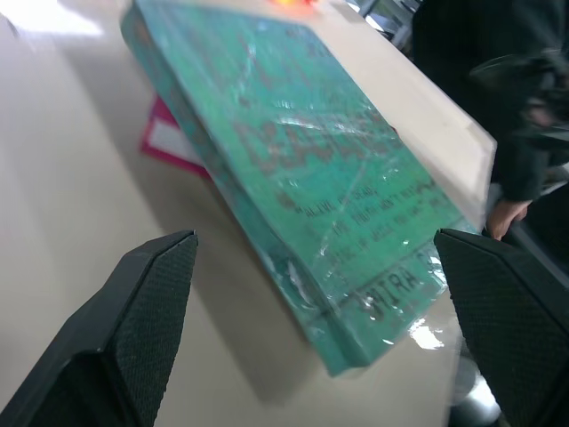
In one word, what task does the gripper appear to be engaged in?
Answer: Grasping
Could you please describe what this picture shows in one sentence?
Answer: A green book with a glossy, plastic-like cover lies at an angle on a pale surface above a pink item, with two dark gripper fingers in the foreground and a person in dark clothing to the right.
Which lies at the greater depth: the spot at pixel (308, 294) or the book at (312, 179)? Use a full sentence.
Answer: Between the spot at pixel (308, 294) and the book at (312, 179), the object deeper in the scene is the book at (312, 179).
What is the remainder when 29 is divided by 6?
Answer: The remainder is 5.
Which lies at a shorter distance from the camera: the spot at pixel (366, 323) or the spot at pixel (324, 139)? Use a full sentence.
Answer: Between the spot at pixel (366, 323) and the spot at pixel (324, 139), the one more in the foreground is the spot at pixel (366, 323).
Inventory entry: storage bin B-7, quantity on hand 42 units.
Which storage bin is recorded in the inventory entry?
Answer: The recorded storage bin is B-7.
